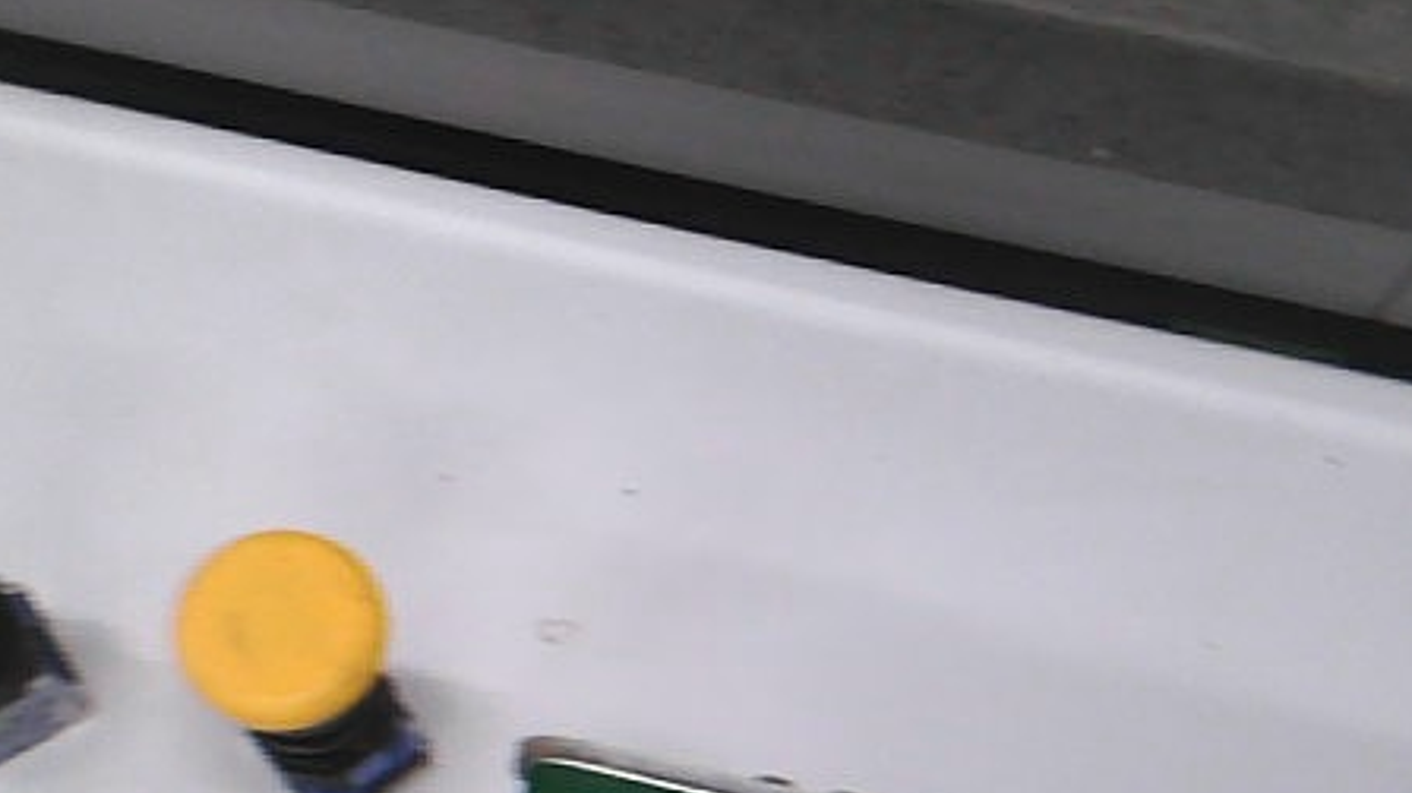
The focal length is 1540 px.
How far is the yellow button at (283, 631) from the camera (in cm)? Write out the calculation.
Real size ≈ 3.6 cm
Opposite edges: (178, 631), (386, 631)
Size in the image = 386 − 178 = 208 px
Depth = focal length × real size ÷ size in the image = 1540 × 3.6 ÷ 208 = 26.7 cm
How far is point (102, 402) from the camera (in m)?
0.37
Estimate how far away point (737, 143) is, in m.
0.38
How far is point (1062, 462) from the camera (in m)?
0.39
